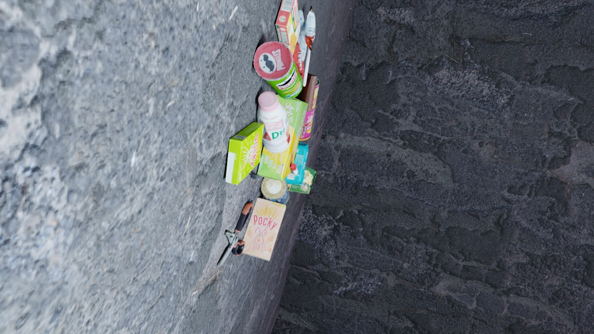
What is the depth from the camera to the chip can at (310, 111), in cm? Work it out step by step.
Edges: (311, 74), (300, 140)
Actual size across the line of sight ≈ 21.8 cm
Apparent size = √((311 - 300)² + (140 - 74)²) = 67 px
Focal length ≈ 430 px
Distance from the camera = focal length · actual size / apparent size = 430 · 21.8 / 67 = 139.9 cm
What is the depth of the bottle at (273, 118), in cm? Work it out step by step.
Edges: (266, 91), (279, 152)
Actual size across the line of sight ≈ 13.9 cm
Apparent size = √((279 - 266)² + (152 - 91)²) = 62 px
Distance from the camera = focal length · actual size / apparent size = 430 · 13.9 / 62 = 96.4 cm
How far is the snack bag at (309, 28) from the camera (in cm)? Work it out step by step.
Edges: (311, 6), (310, 50)
Actual size across the line of sight ≈ 11.0 cm
Apparent size = √((311 - 310)² + (50 - 6)²) = 44 px
Distance from the camera = focal length · actual size / apparent size = 430 · 11.0 / 44 = 107.5 cm
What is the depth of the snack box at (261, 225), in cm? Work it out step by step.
Edges: (271, 201), (254, 257)
Actual size across the line of sight ≈ 15.8 cm
Apparent size = √((271 - 254)² + (257 - 201)²) = 59 px
Distance from the camera = focal length · actual size / apparent size = 430 · 15.8 / 59 = 115.2 cm
